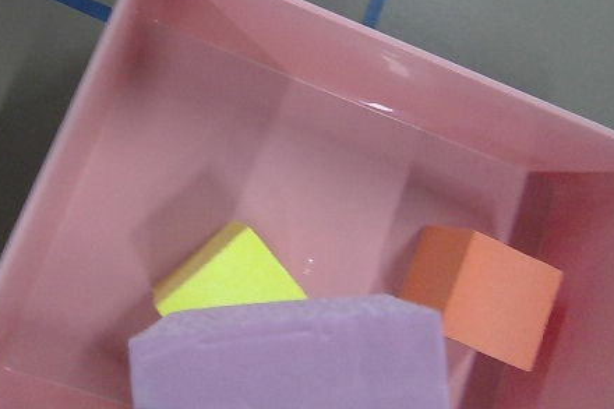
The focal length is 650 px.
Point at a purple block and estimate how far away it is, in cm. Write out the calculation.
Location: (341, 376)
Opposite edges: (131, 374), (445, 374)
Apparent size = 445 - 131 = 314 px
Actual size ≈ 7.1 cm
Distance from the camera = focal length * actual size / apparent size = 650 * 7.1 / 314 = 14.7 cm
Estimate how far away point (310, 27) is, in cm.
33.6
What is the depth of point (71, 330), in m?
0.376
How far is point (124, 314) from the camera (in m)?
0.382
